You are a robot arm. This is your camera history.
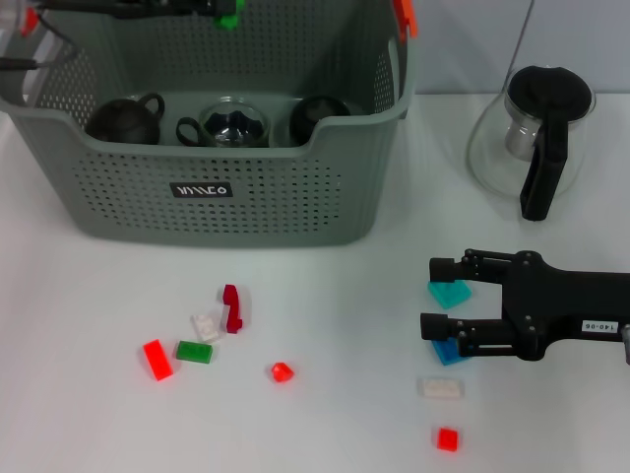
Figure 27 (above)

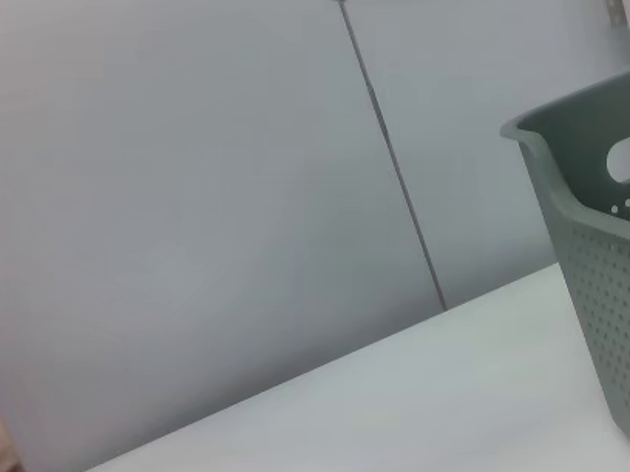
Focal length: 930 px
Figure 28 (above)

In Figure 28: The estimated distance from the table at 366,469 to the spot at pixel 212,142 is 0.330 m.
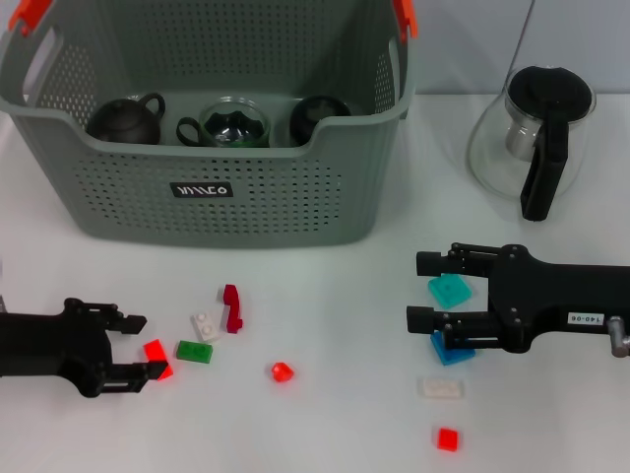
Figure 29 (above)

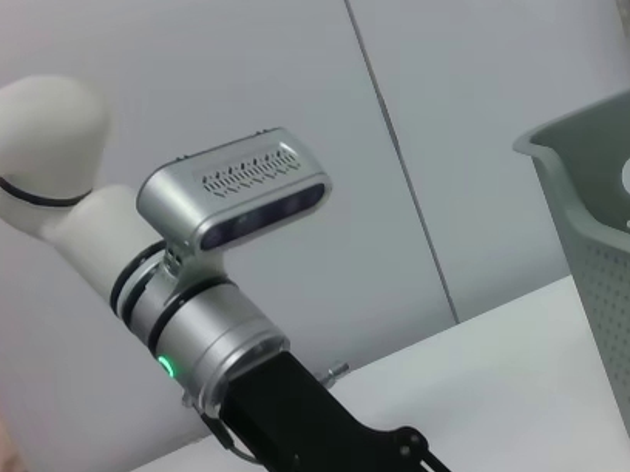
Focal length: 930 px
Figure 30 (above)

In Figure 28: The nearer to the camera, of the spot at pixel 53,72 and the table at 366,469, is the table at 366,469.
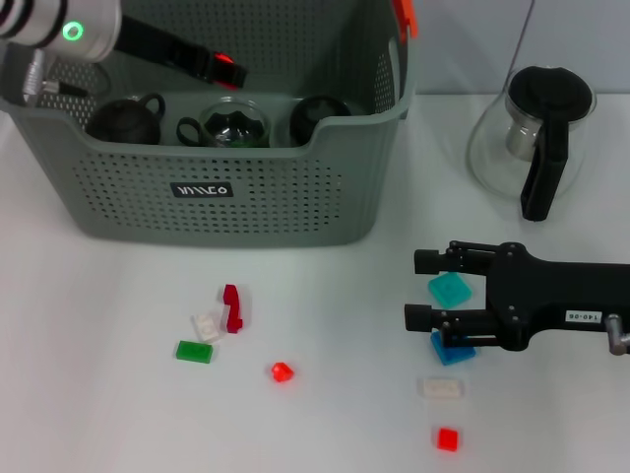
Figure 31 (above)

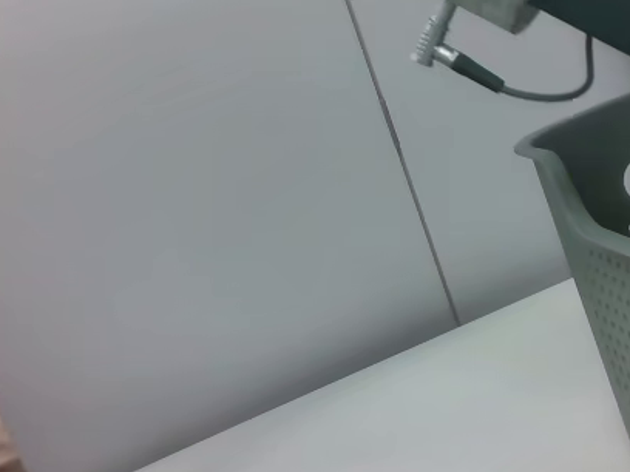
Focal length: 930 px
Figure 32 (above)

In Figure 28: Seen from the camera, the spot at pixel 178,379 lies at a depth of 0.849 m.
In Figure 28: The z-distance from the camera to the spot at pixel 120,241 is 0.819 m.
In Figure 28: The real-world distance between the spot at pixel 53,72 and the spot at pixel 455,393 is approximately 0.417 m.
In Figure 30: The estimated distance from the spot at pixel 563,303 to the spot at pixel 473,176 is 0.145 m.
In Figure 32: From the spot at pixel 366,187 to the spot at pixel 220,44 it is 0.180 m.
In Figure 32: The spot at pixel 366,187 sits 0.844 m from the camera.
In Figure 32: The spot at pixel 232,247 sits 0.828 m from the camera.
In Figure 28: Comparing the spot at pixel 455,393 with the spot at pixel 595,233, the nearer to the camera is the spot at pixel 595,233.
